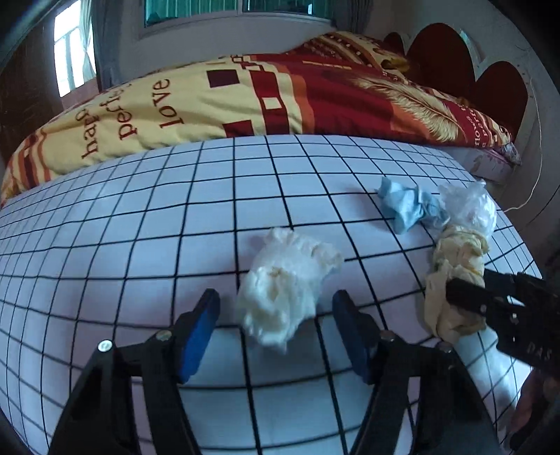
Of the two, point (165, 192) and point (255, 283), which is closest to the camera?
Point (255, 283), by the look of it.
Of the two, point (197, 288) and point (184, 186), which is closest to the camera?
Point (197, 288), by the look of it.
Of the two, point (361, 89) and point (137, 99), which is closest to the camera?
Point (137, 99), by the look of it.
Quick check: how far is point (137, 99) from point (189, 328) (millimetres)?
Somewhere around 361 mm.
